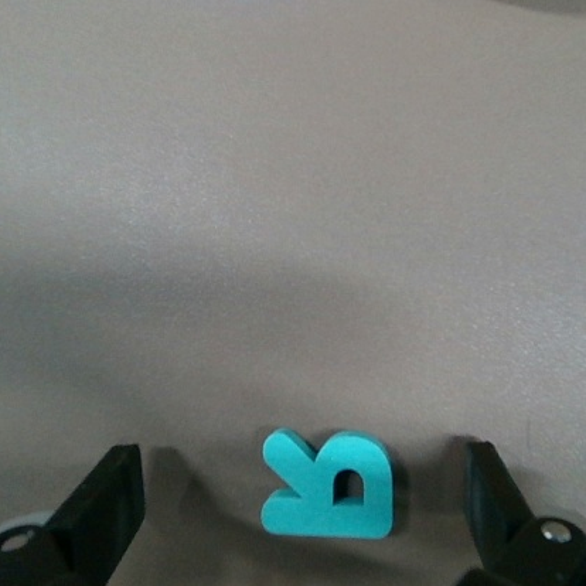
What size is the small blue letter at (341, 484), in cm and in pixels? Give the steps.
Real size ≈ 2.8 cm
Endpoints: (285, 482), (392, 486)
Apparent size = √((392 - 285)² + (486 - 482)²) = 107 px
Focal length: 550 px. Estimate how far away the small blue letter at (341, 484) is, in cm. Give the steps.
Depth = focal length · real size / apparent size = 550 · 2.8 / 107 = 14.4 cm
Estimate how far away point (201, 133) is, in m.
0.168
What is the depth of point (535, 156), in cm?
15.8
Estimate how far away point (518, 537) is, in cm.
10.3
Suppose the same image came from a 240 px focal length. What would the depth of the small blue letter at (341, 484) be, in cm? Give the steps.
Depth = focal length · real size / apparent size = 240 · 2.8 / 107 = 6.3 cm
